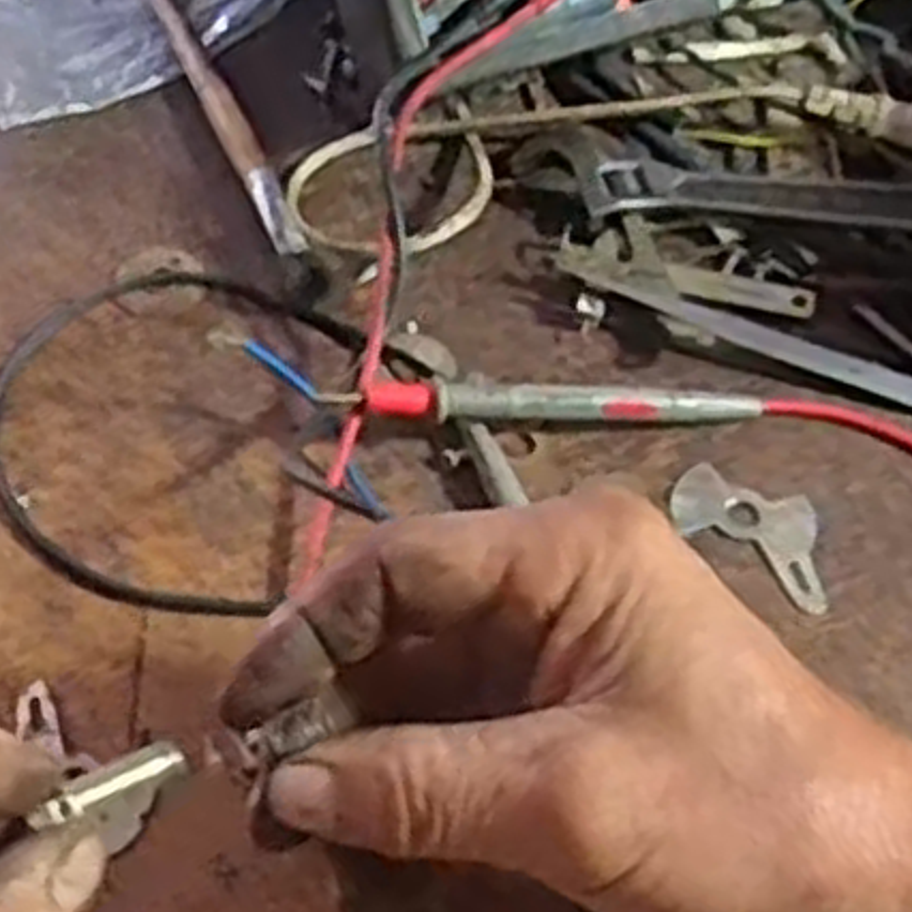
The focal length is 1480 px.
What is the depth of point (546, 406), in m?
0.399
